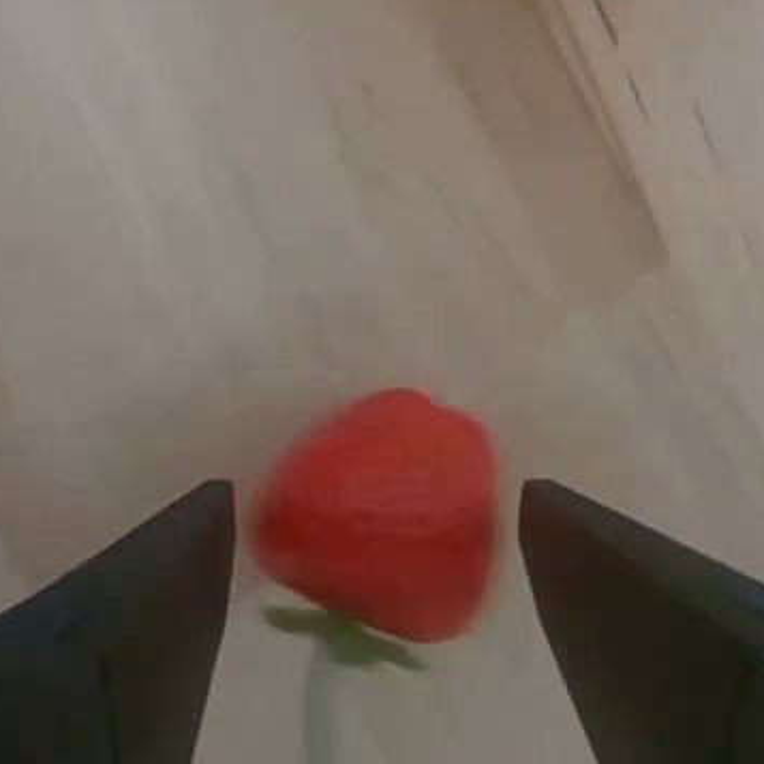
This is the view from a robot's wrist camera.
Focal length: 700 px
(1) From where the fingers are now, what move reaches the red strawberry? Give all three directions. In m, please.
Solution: left by 0.002 m, then down by 0.001 m, then back by 0.003 m
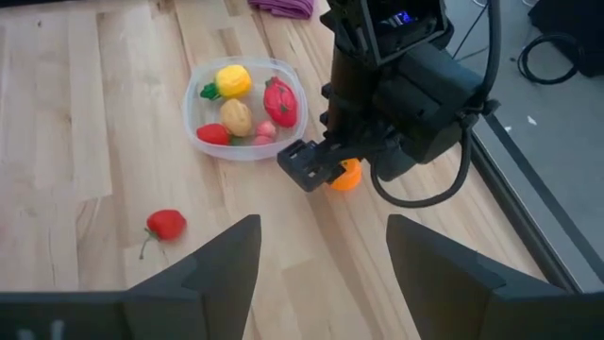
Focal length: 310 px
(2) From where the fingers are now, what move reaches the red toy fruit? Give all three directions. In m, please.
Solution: left by 0.173 m, then down by 0.134 m, then forward by 0.228 m
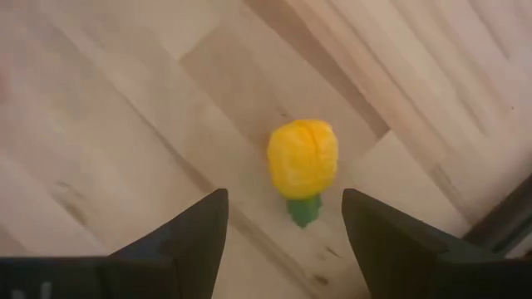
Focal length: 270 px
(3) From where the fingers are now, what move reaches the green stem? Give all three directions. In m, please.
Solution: right by 0.019 m, then down by 0.053 m, then forward by 0.071 m
